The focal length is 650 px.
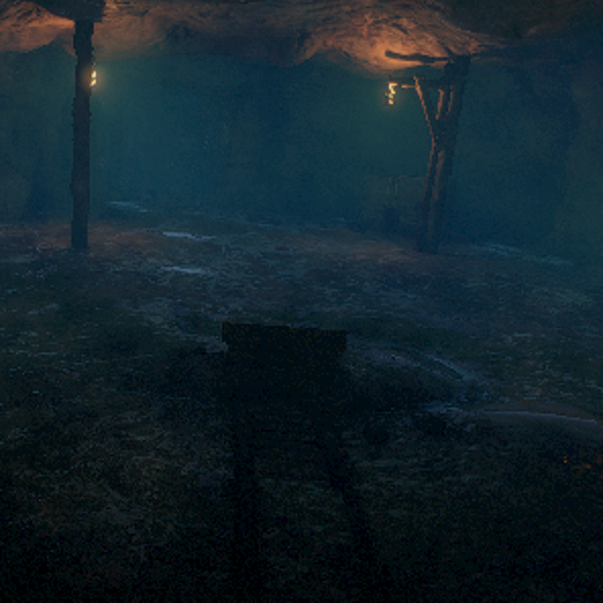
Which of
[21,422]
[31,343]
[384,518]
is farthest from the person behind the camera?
[31,343]

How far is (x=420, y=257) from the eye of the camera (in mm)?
16879

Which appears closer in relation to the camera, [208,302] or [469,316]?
[208,302]

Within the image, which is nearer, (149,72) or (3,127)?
(3,127)

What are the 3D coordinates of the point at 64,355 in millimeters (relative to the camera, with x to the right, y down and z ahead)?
(-2698, 617, 7067)

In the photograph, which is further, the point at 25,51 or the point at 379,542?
the point at 25,51

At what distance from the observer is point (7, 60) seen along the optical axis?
1741 centimetres

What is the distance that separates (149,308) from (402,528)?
5.84 m

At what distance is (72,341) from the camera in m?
7.71

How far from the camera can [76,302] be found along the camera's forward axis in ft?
30.8

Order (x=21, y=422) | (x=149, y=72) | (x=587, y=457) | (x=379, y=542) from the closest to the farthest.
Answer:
1. (x=379, y=542)
2. (x=21, y=422)
3. (x=587, y=457)
4. (x=149, y=72)

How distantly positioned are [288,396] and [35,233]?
11.1 meters

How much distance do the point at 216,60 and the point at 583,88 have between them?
1122 centimetres

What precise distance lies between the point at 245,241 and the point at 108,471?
481 inches

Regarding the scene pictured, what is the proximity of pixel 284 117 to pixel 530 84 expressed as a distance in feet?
28.1

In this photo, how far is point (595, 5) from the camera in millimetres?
11687

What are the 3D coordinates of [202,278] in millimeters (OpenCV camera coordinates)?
(-1848, -429, 12008)

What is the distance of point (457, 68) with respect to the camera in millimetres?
16843

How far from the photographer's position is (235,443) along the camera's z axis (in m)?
5.35

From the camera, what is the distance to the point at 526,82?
68.0ft

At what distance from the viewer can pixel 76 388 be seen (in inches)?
241

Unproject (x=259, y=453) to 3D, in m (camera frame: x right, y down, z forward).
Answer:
(-0.35, 1.24, 5.34)

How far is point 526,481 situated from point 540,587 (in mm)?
1275
